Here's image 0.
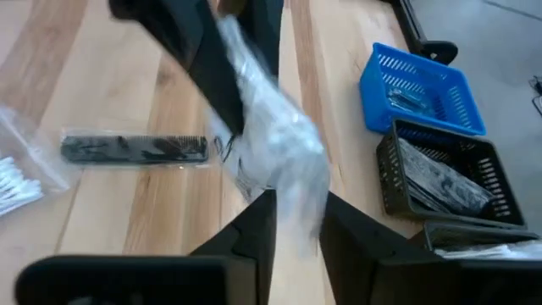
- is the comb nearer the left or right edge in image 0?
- left
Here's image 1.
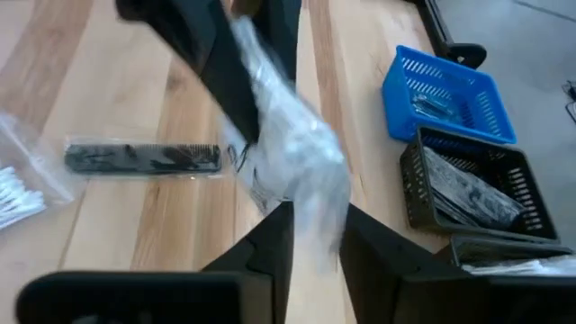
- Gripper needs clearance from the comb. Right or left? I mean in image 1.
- right
